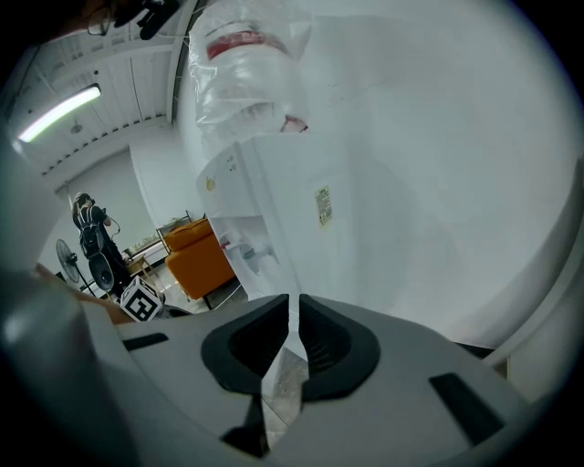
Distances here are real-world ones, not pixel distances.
Measured point to point, the spot at 307,196 and the spot at 366,232 are 27 cm apart.
From the viewpoint of this photo, the spot at 303,114 is 25 cm away.
Seen from the camera, the spot at 330,260 lies at a depth of 28 cm.
Relative to the camera, the spot at 307,196 sits at a depth of 20 cm.
